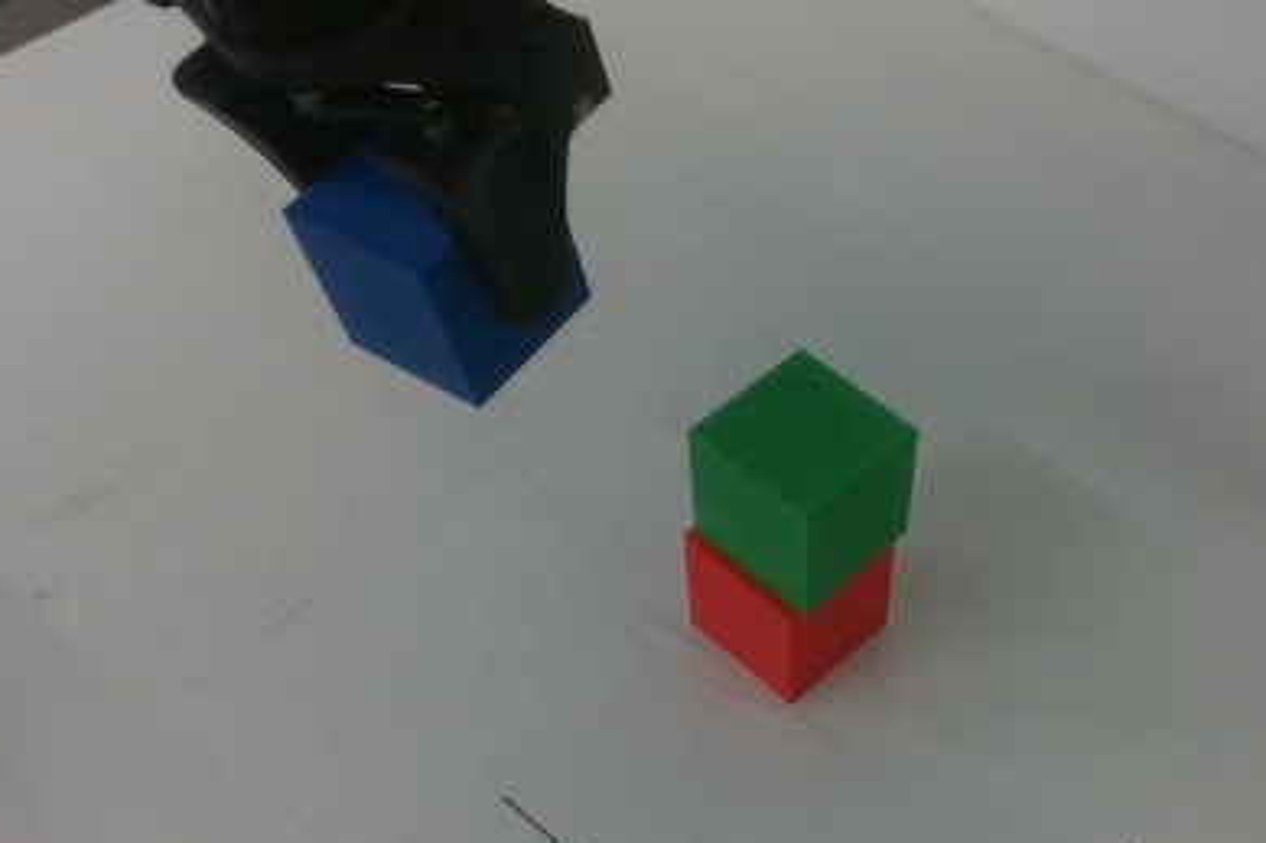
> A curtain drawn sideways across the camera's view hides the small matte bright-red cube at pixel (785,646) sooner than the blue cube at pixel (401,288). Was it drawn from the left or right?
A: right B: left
A: right
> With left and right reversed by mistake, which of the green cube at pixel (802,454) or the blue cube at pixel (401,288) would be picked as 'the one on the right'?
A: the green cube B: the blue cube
B: the blue cube
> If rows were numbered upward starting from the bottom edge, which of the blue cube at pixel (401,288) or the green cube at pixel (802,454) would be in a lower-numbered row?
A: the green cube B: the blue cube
A: the green cube
